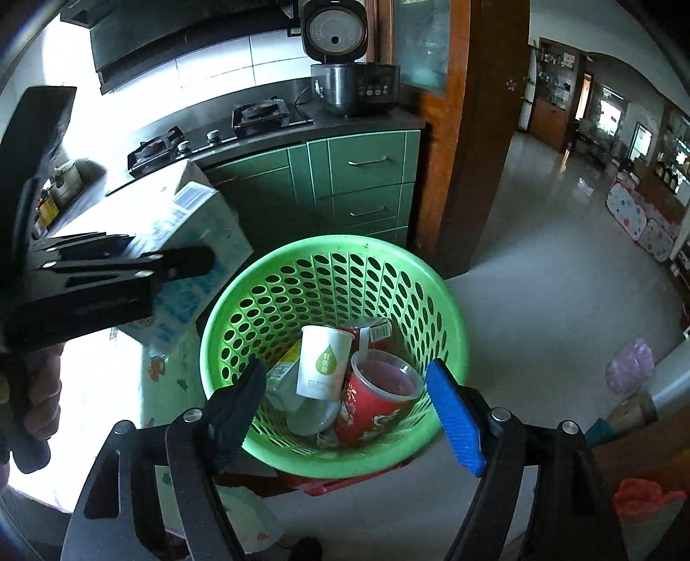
How wide is the white paper cup at 324,355 from the gripper's point of view? Answer: That'd be about 0.06 m.
Could you check which is nearer to the camera, the green basket or the red cup at 384,384? Answer: The red cup, I think.
So how far away from us is the white paper cup at 324,355 in this picture? Answer: It's 0.30 m away.
Report the longest visible dimension of the white paper cup at 324,355. Answer: Approximately 0.09 m.
Between the green basket at 327,279 and the red cup at 384,384, how far is it? Answer: ~0.16 m
